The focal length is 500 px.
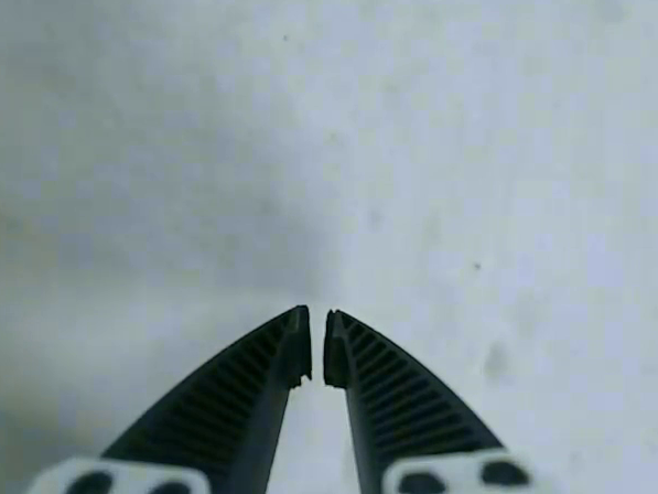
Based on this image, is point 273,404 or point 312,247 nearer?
point 273,404

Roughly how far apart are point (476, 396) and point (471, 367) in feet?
0.034

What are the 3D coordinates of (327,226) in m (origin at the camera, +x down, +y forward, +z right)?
(-0.005, 0.129, 0.000)

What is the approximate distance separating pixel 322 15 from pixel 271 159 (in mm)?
35

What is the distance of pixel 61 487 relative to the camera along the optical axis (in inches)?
2.83

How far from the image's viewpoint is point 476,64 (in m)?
0.117

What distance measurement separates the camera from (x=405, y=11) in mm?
113

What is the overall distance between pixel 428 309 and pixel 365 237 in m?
0.028

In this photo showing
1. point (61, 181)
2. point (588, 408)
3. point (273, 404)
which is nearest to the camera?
point (273, 404)

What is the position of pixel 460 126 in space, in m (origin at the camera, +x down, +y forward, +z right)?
(-0.029, 0.122, 0.032)

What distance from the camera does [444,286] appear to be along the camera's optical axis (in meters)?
0.135

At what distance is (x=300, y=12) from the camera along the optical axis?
0.113m

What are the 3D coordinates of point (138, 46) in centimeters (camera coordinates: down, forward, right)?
(-4.6, 11.5, -4.4)

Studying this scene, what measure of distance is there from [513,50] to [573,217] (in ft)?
0.149

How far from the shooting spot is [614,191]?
0.127 meters

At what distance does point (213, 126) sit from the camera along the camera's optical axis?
121mm

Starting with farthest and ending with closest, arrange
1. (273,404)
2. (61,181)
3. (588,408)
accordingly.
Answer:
1. (588,408)
2. (61,181)
3. (273,404)

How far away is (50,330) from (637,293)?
0.532ft

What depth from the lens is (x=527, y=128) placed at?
12.2 cm

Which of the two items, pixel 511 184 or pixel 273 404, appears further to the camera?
pixel 511 184

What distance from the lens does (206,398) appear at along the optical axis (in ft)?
0.314

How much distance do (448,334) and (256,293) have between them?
55mm
